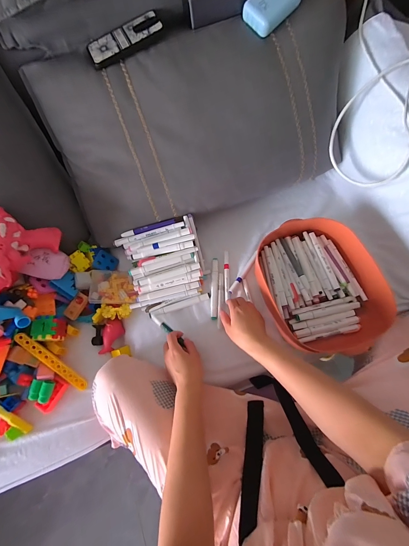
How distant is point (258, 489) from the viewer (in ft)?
1.357

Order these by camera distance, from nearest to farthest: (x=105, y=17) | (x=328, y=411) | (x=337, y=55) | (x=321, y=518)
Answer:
(x=321, y=518)
(x=328, y=411)
(x=105, y=17)
(x=337, y=55)

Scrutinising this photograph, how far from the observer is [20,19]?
47.7 cm

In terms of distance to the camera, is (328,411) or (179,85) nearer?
(328,411)

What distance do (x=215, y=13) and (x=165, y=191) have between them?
0.362 meters

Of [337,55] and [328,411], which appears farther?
[337,55]

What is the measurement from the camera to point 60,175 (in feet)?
2.036

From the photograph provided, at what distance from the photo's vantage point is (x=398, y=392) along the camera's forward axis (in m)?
0.470

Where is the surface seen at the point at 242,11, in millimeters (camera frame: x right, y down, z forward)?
(77, -530, 521)

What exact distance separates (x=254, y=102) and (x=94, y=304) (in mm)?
563

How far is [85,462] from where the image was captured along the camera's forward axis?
0.885m

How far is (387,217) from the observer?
58.4 centimetres

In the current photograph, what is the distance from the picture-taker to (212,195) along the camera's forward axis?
59.1cm

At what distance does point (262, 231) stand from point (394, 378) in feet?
1.341

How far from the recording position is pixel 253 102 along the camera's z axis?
1.759 feet

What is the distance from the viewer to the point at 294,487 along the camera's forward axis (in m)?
0.382

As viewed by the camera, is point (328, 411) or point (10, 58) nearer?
point (328, 411)

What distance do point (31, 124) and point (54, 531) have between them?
4.177 ft

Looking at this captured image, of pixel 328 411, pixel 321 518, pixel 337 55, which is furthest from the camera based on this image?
pixel 337 55

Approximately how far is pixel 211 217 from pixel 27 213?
422 mm

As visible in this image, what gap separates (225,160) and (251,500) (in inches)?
24.69

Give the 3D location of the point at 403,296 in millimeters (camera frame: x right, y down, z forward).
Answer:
(459, 53, 593)

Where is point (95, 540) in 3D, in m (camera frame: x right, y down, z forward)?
(-0.348, 0.853, 0.819)
